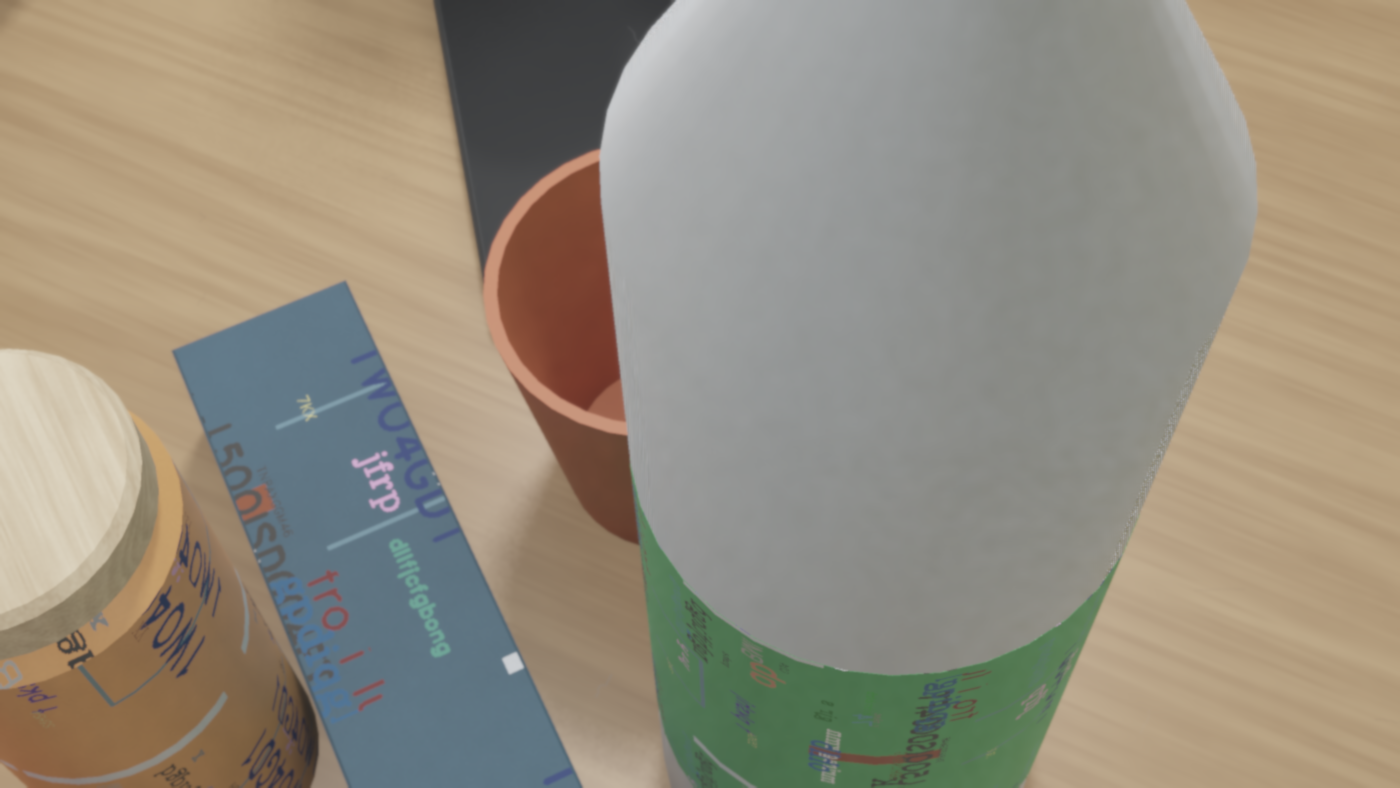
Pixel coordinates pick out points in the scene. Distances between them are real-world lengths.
Tell me how far it is between the point at column 689, row 628 and the point at column 1377, row 737. 0.213 m
How far is the point at column 486, row 307 from me, looking through this camera? 0.419 m
What's the range from the camera to the point at column 1377, row 737? 0.454 m
Give me the range from the camera to the point at column 569, row 152. 0.533 m
The point at column 648, row 562 — depth? 0.333 m
The point at column 648, row 562 to the point at column 569, row 152, how far? 0.224 m
Under 0.3 m from the camera, the point at column 1230, row 364? Return a boolean. false
